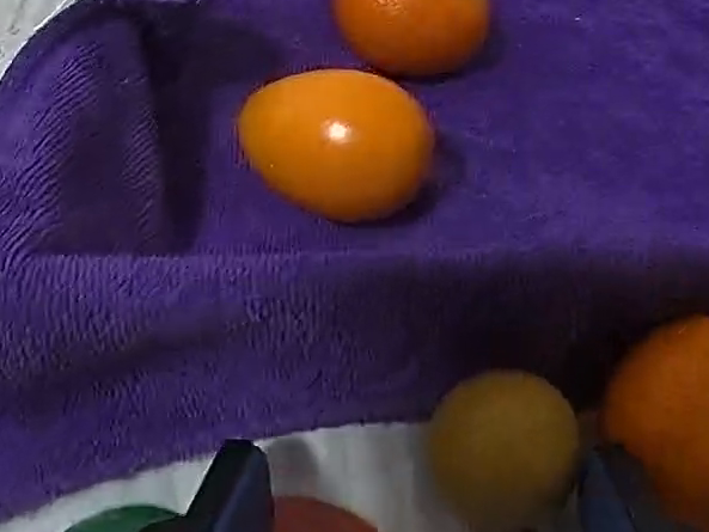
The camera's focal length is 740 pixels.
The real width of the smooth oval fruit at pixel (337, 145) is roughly 4.1 centimetres.
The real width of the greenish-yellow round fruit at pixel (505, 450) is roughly 2.6 centimetres.
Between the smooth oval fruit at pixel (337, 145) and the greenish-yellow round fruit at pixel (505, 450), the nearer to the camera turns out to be the greenish-yellow round fruit.
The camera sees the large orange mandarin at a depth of 11.2 centimetres.
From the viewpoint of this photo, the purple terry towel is 16.9 centimetres away.
